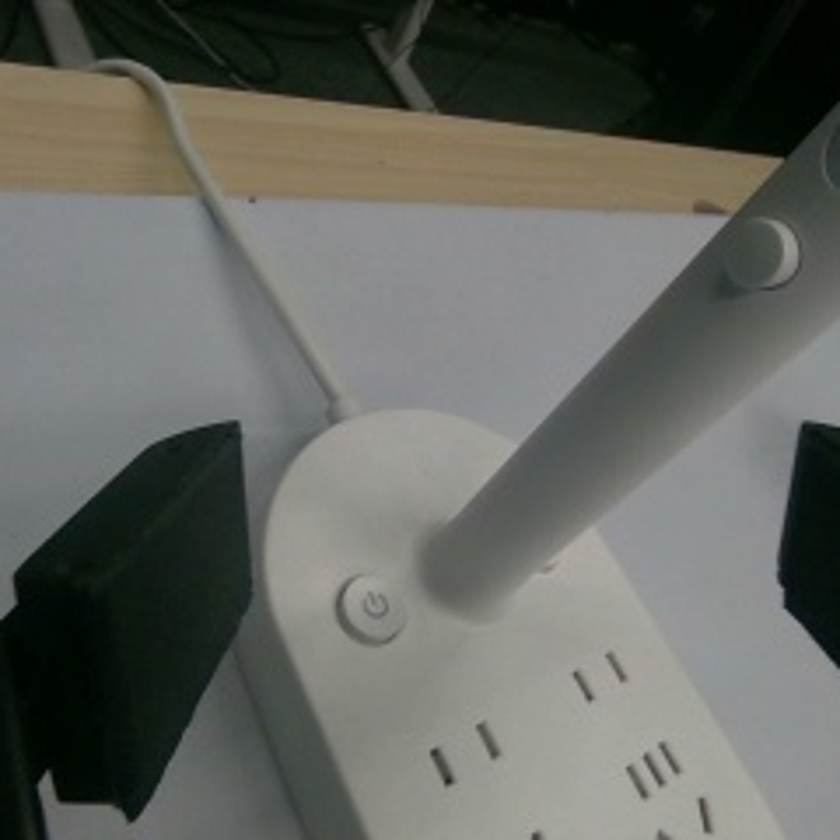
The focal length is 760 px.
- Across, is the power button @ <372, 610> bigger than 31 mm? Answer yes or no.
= No.
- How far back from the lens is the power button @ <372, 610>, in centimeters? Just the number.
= 16.8
